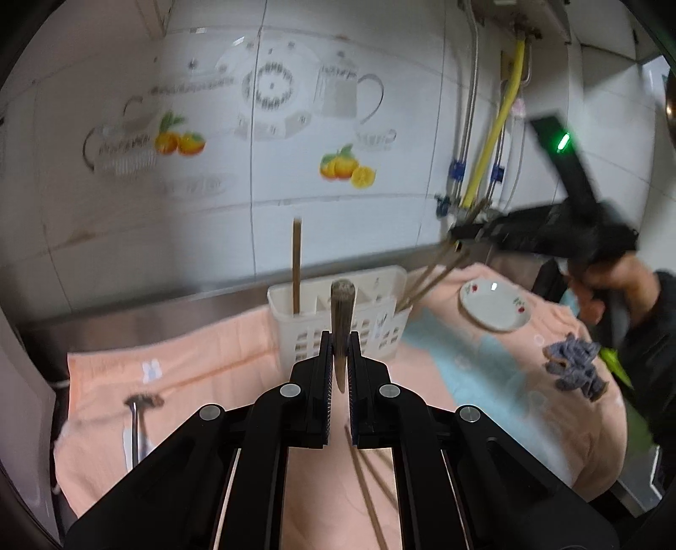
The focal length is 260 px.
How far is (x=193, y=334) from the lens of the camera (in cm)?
33.3

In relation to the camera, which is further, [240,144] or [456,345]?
[456,345]

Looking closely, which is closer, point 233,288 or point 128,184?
point 128,184

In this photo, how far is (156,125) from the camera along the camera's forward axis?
21.3 centimetres

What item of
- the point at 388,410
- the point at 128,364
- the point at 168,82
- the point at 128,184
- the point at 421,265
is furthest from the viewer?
the point at 421,265

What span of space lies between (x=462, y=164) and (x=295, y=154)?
12.53 inches

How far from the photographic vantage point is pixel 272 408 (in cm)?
7.0

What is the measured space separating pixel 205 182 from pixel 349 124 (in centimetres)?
21.6

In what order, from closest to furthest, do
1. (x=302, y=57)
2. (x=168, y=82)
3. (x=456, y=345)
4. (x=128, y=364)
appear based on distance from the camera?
(x=168, y=82) → (x=302, y=57) → (x=128, y=364) → (x=456, y=345)

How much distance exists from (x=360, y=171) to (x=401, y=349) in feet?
0.990

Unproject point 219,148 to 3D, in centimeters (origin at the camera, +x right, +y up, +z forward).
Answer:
(-15.0, 15.5, 27.0)

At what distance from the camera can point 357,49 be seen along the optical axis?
273mm

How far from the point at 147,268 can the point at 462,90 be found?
635 mm

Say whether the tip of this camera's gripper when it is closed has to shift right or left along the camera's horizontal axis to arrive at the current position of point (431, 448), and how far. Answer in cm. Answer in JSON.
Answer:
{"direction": "right", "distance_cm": 2.3}

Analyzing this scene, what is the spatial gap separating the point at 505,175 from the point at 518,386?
0.533 meters

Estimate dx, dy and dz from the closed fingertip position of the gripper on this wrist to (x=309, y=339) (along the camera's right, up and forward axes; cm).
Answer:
(-3.5, -4.1, 16.4)

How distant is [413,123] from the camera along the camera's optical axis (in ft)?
1.252

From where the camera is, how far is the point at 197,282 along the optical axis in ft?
1.113

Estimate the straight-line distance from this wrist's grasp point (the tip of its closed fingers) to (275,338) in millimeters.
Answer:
207

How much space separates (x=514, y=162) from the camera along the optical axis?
533 millimetres

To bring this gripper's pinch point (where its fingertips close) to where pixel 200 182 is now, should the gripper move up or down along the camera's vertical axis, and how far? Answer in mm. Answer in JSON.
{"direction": "up", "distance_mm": 149}

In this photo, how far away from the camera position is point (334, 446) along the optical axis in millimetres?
270

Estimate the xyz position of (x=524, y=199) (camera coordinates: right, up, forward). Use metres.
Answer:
(0.488, 0.197, 0.546)

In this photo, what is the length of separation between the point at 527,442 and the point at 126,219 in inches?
25.16

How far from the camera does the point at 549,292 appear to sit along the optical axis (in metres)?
0.582

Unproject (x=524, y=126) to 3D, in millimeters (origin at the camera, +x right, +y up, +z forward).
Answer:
(466, 373, 457)

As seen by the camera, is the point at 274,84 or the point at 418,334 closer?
the point at 274,84
